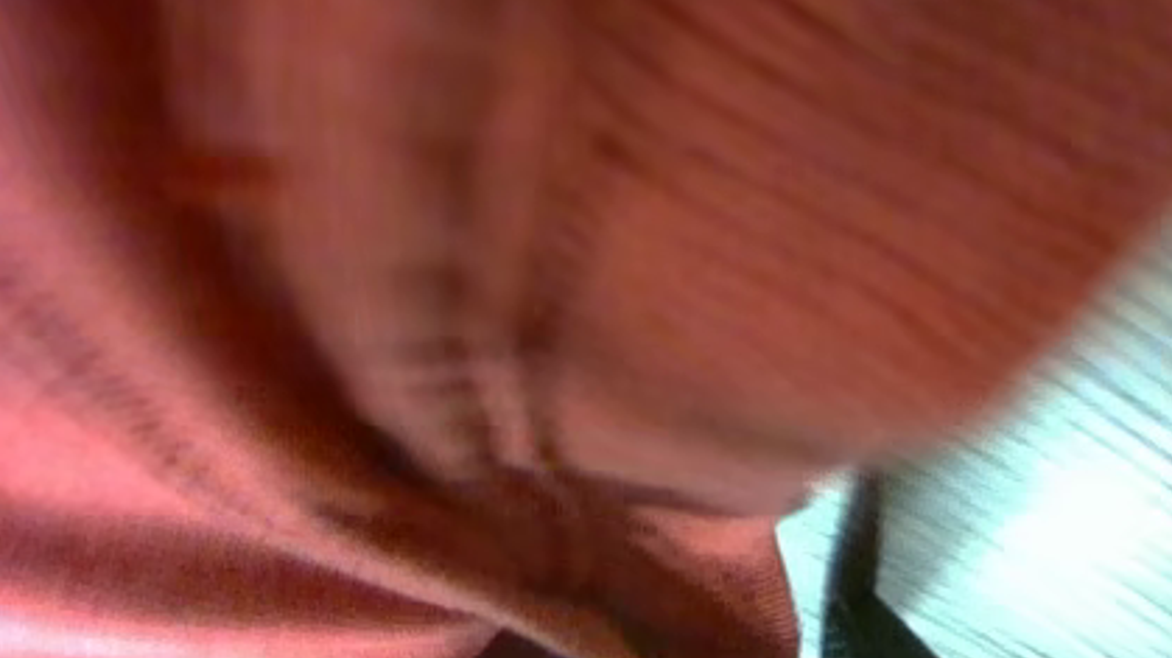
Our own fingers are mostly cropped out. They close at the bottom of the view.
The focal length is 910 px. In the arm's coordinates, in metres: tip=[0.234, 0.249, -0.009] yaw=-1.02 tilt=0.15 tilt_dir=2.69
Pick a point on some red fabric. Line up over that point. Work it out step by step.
Red fabric: at (479, 175)
Spot straight below the gripper: (707, 609)
Offset right in the image: about -0.021 m
Offset up in the image: about 0.047 m
Image right, in the arm's axes = (cos(yaw), sin(yaw)) = (cos(-1.02), sin(-1.02)) = (0.523, -0.852)
Image up, in the arm's axes = (-sin(yaw), cos(yaw)) = (0.852, 0.523)
Move = offset right * image right + offset up * image up = -0.021 * (0.523, -0.852) + 0.047 * (0.852, 0.523) = (0.029, 0.042) m
New position = tip + move = (0.234, 0.249) + (0.029, 0.042) = (0.263, 0.291) m
Length of the move = sqrt(0.029^2 + 0.042^2) = 0.051 m
Lined up already (within 0.02 m)? 0.051 >= 0.02, so no
